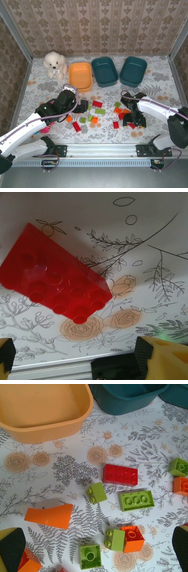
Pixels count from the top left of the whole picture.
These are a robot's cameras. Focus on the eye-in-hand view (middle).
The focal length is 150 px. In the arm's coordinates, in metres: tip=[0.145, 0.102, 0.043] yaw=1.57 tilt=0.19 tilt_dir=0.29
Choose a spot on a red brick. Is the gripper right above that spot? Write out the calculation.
Red brick: at (53, 288)
Where the gripper would land: (74, 326)
Error right in the picture ≈ -0.011 m
Error up in the picture ≈ 0.033 m
Picture right, in the arm's axes = (cos(yaw), sin(yaw)) = (cos(1.57), sin(1.57)) = (0.001, 1.000)
Picture up, in the arm's axes = (-sin(yaw), cos(yaw)) = (-1.000, 0.001)
Move = error right · picture right + error up · picture up = -0.011 · (0.001, 1.000) + 0.033 · (-1.000, 0.001) = (-0.033, -0.011) m
New position = tip + move = (0.145, 0.102) + (-0.033, -0.011) = (0.112, 0.091) m
Length of the move = √((-0.033)² + (-0.011)²) = 0.035 m
Lined up (within 0.02 m)? 0.035 ≥ 0.02, so no
